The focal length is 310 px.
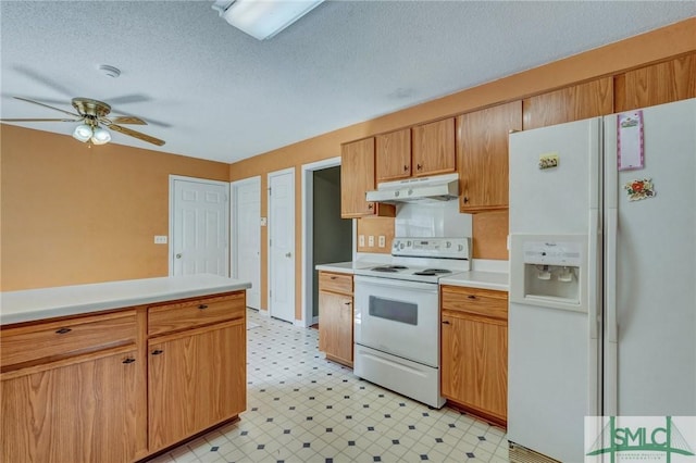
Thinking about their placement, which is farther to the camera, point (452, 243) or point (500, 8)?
point (452, 243)

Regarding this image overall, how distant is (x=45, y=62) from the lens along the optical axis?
84.7 inches

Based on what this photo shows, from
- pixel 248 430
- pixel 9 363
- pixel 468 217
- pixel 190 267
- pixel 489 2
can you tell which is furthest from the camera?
pixel 190 267

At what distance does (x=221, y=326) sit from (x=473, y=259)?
6.49 ft

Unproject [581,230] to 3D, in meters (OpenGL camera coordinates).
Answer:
(1.11, 0.00, -1.49)

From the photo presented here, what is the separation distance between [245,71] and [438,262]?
2.19 meters

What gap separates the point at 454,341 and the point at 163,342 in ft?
5.84

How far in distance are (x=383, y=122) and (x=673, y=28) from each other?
209 centimetres

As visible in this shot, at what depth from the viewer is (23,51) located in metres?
2.02

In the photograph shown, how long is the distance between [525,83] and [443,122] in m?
0.64

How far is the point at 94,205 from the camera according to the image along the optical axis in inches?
157

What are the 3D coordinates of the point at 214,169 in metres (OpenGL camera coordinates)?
(-2.21, 1.04, -5.19)

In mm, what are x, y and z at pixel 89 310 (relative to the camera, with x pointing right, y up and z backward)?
(-1186, -362, -1438)

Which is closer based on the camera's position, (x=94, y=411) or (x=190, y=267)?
(x=94, y=411)

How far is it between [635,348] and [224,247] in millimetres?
5117

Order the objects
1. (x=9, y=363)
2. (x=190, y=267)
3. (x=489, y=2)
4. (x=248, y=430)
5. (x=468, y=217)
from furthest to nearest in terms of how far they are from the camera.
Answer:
(x=190, y=267)
(x=468, y=217)
(x=248, y=430)
(x=489, y=2)
(x=9, y=363)

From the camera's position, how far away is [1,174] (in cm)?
339

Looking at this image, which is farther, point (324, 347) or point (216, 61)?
point (324, 347)

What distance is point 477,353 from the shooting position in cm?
203

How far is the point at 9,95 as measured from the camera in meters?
2.69

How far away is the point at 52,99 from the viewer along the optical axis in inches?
109

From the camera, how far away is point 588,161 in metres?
1.48

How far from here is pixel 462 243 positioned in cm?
263
